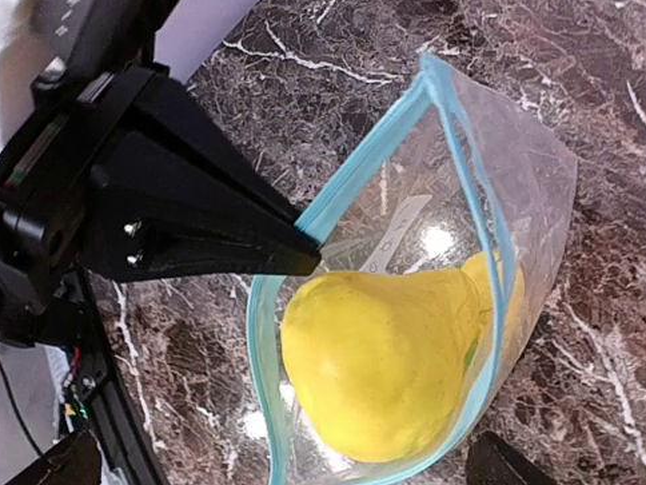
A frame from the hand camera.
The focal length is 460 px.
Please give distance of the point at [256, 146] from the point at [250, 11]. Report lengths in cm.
23.1

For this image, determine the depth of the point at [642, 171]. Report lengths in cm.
27.1

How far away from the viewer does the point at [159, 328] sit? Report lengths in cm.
45.2

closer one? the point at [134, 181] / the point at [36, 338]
point at [134, 181]

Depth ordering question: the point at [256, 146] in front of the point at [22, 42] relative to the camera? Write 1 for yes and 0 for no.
0

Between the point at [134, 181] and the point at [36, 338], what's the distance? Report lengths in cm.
44.4

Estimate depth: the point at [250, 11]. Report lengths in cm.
55.6

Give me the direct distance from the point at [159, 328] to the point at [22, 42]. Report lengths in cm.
40.5

